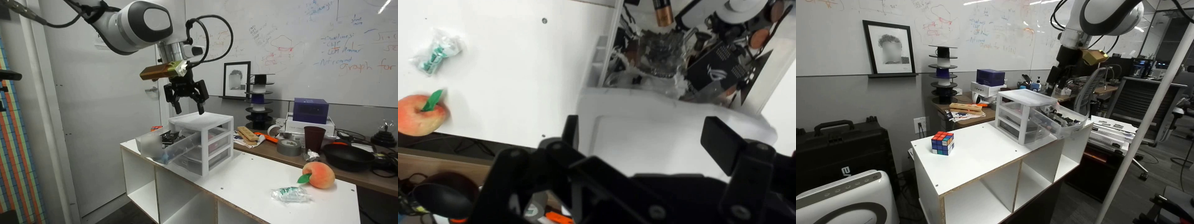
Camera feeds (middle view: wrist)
Query: Give me the direct distance from the spot at pixel (501,49) to the copper-ended battery at (663,16). No need to be exact.
Result: Approximately 26 centimeters
Query: Give me the direct distance from the spot at pixel (647,131) to the spot at pixel (416,178). No need to be exact.
Result: Approximately 80 centimeters
Query: Give me the direct distance from the spot at pixel (628,116) to the spot at pixel (748,9). No need to be exact.
Result: Approximately 13 centimeters
Query: Give me the direct distance from the spot at pixel (506,173) to the spot at pixel (725,19). No need to be exact.
Result: Approximately 21 centimeters
Query: What distance separates the copper-ended battery at (663,16) from the camera? No need to be exact.
Result: Approximately 20 centimeters
Query: How far away does the spot at pixel (748,9) sit from the point where this was shot? No need to be exact.
Result: Approximately 19 centimeters
